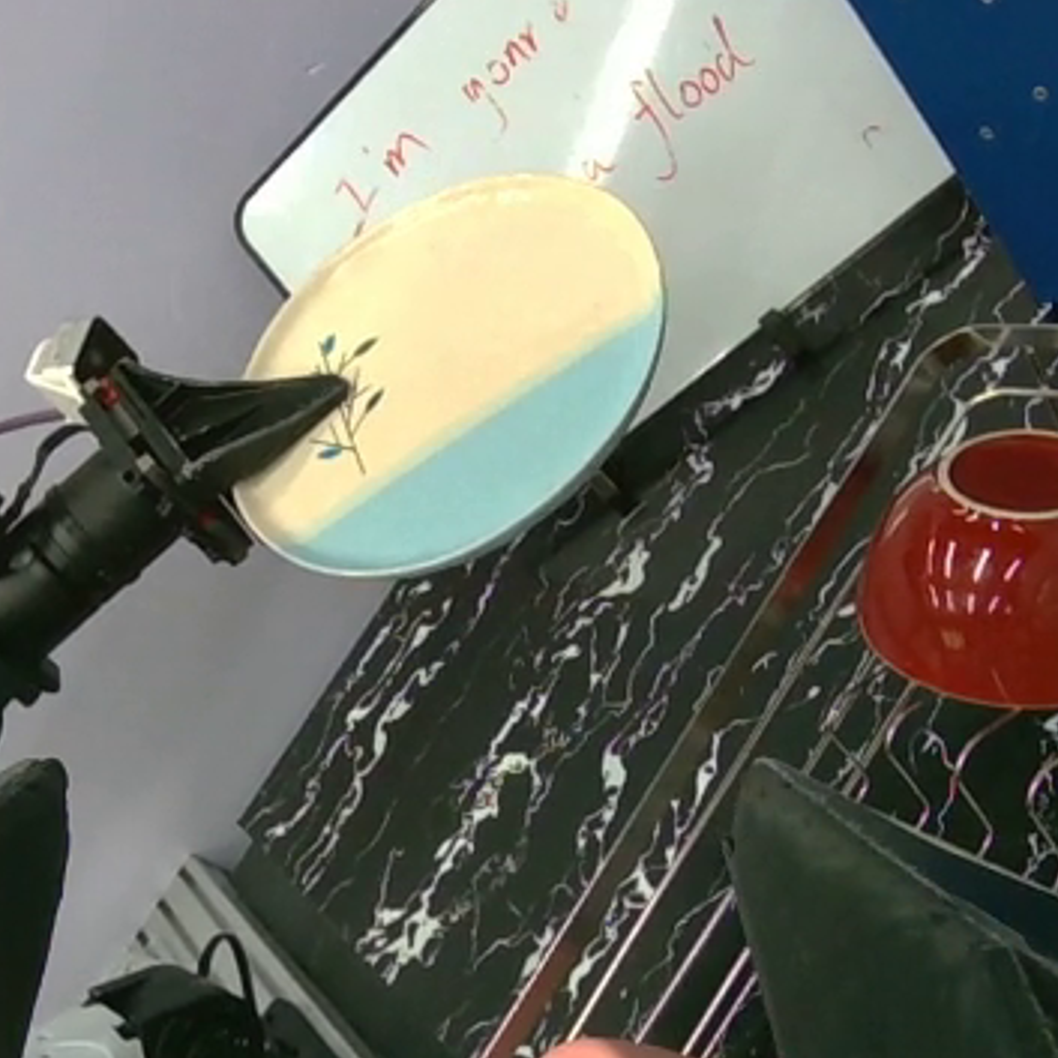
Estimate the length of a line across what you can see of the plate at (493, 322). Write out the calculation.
Real size: about 20.3 cm
Edge pixels: (249, 528), (645, 231)
Size in the image = sqrt((645 - 249)^2 + (528 - 231)^2) = 495 px
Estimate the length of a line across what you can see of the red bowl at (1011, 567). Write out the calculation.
Real size: about 10.5 cm
Edge pixels: (1019, 433), (1019, 708)
Size in the image = 708 - 433 = 275 px
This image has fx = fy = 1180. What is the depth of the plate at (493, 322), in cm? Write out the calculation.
Depth = focal length * real size / size in the image = 1180 * 20.3 / 495 = 48.4 cm
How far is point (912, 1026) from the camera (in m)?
0.10
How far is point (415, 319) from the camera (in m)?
0.53
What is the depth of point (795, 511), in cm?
65.8
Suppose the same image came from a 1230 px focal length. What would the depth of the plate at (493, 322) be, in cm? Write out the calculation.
Depth = focal length * real size / size in the image = 1230 * 20.3 / 495 = 50.4 cm
